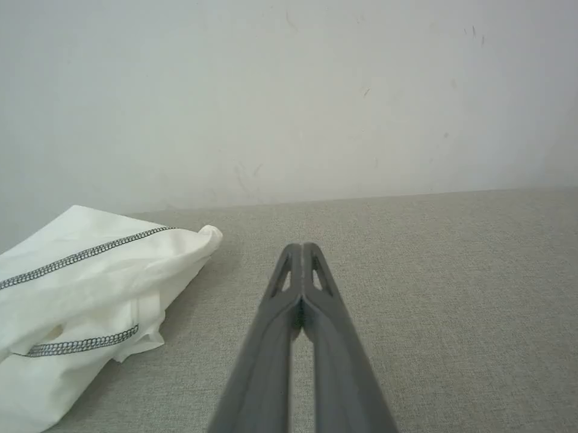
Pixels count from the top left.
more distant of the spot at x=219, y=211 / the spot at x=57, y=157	the spot at x=57, y=157
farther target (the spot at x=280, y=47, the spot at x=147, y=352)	the spot at x=280, y=47
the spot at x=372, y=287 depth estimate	27.1 centimetres
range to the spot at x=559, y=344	20.0 centimetres
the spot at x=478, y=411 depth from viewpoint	17.4 centimetres
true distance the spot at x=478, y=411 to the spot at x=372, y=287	12.3 centimetres
